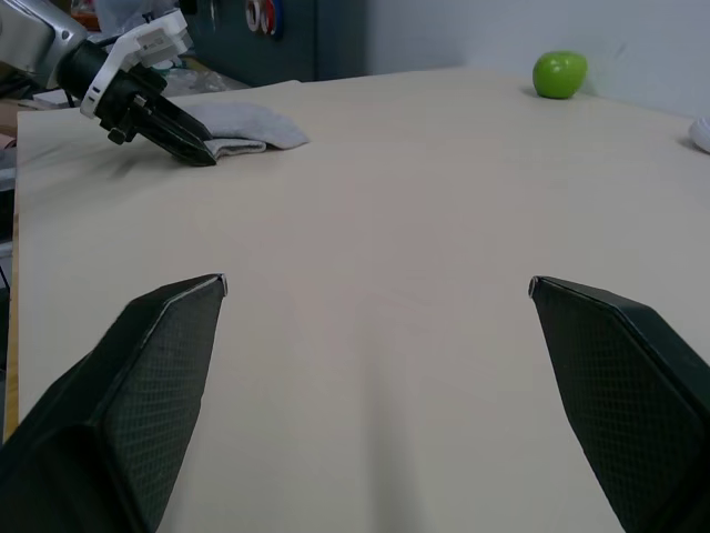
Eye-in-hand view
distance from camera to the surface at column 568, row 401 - 8.5 cm
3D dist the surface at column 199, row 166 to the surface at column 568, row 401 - 41.4 cm
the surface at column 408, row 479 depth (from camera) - 15.7 cm
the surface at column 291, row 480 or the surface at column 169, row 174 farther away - The surface at column 169, row 174
